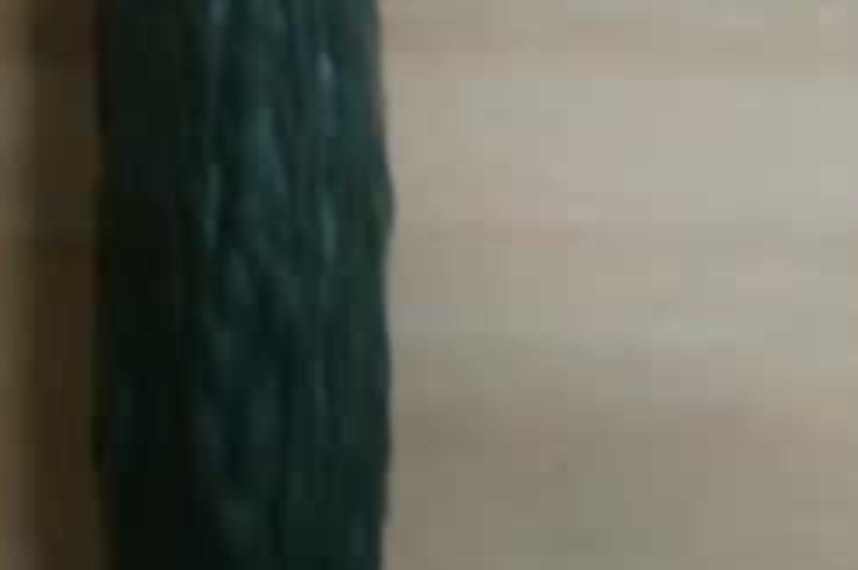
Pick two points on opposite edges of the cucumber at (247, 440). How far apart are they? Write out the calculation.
Physical span: about 3.4 cm
Endpoints: (96, 446), (386, 436)
Apparent span = sqrt((386 - 96)^2 + (446 - 436)^2) = 290 px
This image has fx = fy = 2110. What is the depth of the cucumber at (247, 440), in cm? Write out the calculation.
Depth = focal length * physical span / apparent span = 2110 * 3.4 / 290 = 24.7 cm
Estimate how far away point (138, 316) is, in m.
0.244
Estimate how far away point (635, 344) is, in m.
0.272
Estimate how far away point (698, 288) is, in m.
0.273
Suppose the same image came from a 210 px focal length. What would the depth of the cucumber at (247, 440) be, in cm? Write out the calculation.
Depth = focal length * physical span / apparent span = 210 * 3.4 / 290 = 2.5 cm
